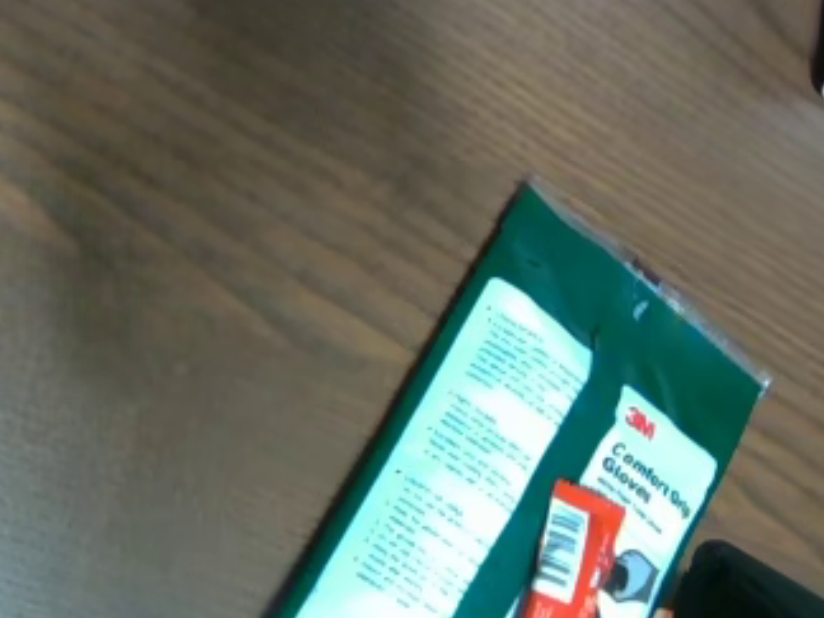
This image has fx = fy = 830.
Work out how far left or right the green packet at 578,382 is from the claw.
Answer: 0.097 m right
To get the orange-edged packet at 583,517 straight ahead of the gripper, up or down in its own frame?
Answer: down
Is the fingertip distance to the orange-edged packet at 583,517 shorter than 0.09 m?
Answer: no
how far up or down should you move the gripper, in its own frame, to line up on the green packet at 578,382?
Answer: 0.095 m down
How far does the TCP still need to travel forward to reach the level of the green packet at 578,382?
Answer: 0.195 m
